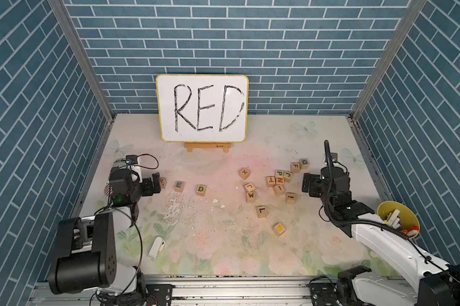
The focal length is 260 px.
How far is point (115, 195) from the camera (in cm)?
72.3
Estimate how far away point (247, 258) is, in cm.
82.7
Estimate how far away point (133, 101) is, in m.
1.212
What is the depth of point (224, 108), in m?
1.010
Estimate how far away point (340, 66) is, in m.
1.068
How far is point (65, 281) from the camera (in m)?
0.429
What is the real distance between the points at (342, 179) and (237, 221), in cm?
40.6
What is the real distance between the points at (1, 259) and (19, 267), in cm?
6.1
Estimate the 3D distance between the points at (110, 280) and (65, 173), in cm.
61.3
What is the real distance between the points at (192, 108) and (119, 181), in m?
0.417
